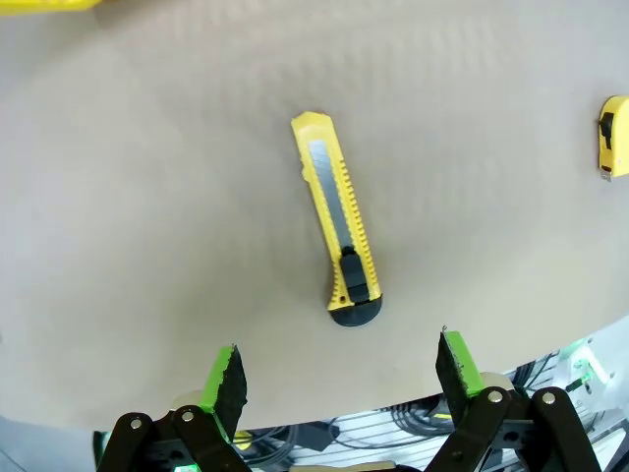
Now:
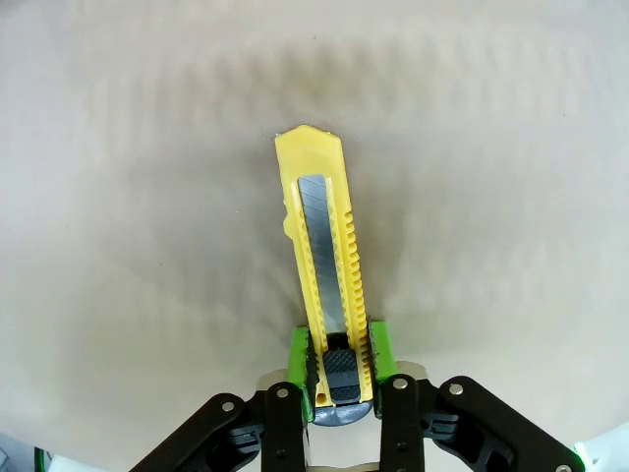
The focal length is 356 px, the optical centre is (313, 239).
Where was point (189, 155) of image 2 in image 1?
[243, 136]
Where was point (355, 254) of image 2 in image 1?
[350, 186]
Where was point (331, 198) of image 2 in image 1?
[330, 153]
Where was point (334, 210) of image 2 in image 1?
[332, 160]
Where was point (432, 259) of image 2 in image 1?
[401, 184]
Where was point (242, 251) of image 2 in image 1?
[281, 192]
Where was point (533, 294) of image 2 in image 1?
[477, 204]
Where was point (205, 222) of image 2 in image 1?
[256, 177]
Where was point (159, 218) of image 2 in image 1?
[225, 178]
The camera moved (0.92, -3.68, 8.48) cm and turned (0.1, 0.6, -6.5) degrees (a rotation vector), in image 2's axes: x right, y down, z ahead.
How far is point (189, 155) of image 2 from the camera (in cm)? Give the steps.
Match in image 1: (243, 136)
Lens distortion: too large to triangulate
Depth by eye: about 12.8 cm
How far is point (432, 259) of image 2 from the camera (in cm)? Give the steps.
Match in image 1: (401, 184)
Lens distortion: small
Corrected for the turn = (401, 184) rotated by (-0.1, -0.6, 6.5) degrees = (403, 195)
Shift in y = 195 - 259 = -64 px
Pixels from centre = 195 - 239 = -44 px
Depth = (focal length * move down - pixels from centre * move ahead) / shift = (356 * (-3.68) - (-44) * 8.48) / (-64) = (-1310.08 - (-373.12)) / (-64) = -936.96 / (-64) = 14.6 cm
